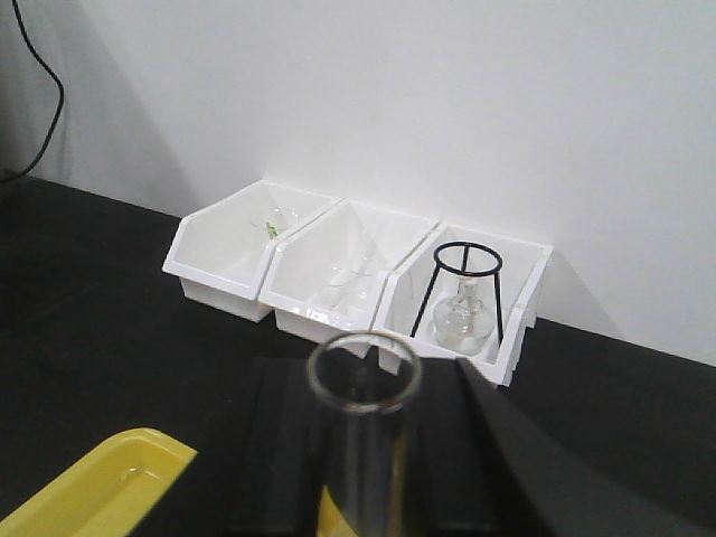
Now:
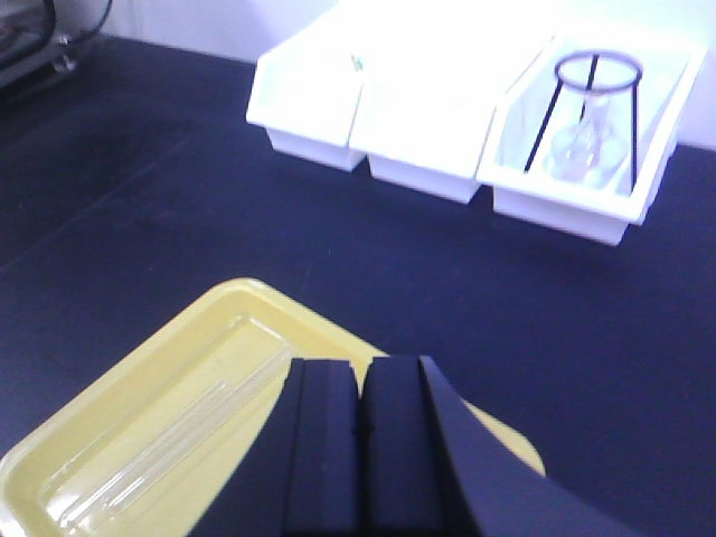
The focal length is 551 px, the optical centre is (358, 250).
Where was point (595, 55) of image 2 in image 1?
[467, 245]
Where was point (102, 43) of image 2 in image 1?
[26, 184]
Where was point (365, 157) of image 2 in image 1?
[272, 310]
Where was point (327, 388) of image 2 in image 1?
on the gripper
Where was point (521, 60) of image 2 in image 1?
[412, 240]
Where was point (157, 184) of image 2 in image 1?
[61, 325]
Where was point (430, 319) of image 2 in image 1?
hidden
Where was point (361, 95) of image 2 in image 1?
[273, 258]
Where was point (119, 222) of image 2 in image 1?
[15, 361]
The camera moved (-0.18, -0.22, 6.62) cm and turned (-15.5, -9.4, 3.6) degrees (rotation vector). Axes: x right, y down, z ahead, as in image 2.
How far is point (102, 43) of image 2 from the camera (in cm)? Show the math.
Match in image 1: (26, 184)
Lens distortion: small
Corrected for the turn = (26, 184) rotated by (15.5, 9.4, -3.6) degrees = (115, 55)
Parallax in x = 115 − 102 = 13 px
Pixels from centre = 115 − 358 = -243 px
Depth = (focal length × move right − pixels from centre × move ahead) / parallax = (551 × (-0.18) − (-243) × 6.62) / 13 = (-99.18 − (-1608.66)) / 13 = 1509.48 / 13 = 116.1 cm
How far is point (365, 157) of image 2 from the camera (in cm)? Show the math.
Match in image 1: (272, 310)
Lens distortion: small
Corrected for the turn = (272, 310) rotated by (15.5, 9.4, -3.6) degrees = (363, 162)
Parallax in y = 162 − 157 = 5 px, too small to triangulate
Depth ≈ 72.5 cm
